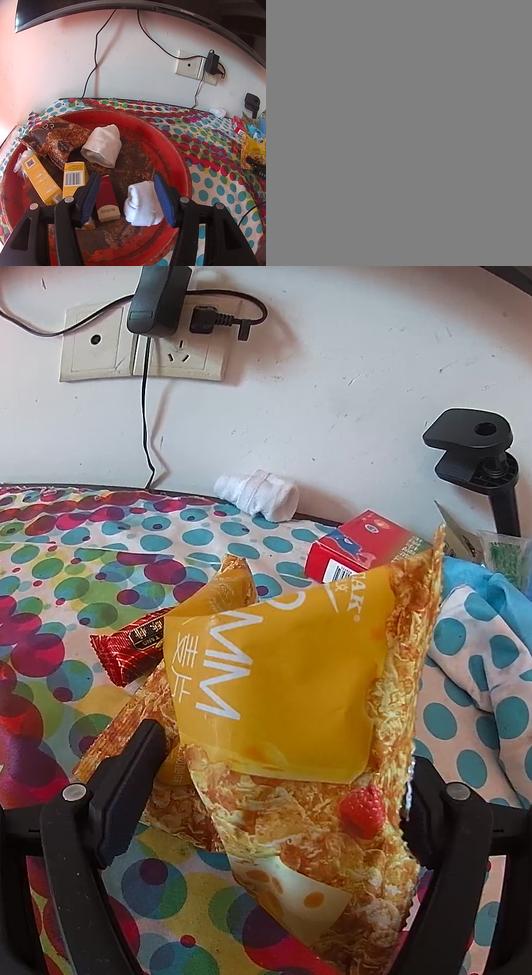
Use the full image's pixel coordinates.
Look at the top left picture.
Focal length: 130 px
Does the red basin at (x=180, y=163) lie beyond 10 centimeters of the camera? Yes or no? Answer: yes
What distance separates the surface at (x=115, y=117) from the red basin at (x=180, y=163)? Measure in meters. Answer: 0.181 meters
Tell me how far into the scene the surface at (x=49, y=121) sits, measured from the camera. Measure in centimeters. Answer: 21.6 centimeters
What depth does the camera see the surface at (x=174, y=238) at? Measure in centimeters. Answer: 10.5 centimeters
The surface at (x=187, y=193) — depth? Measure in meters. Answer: 0.154 meters
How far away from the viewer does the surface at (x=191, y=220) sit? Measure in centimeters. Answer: 5.2 centimeters
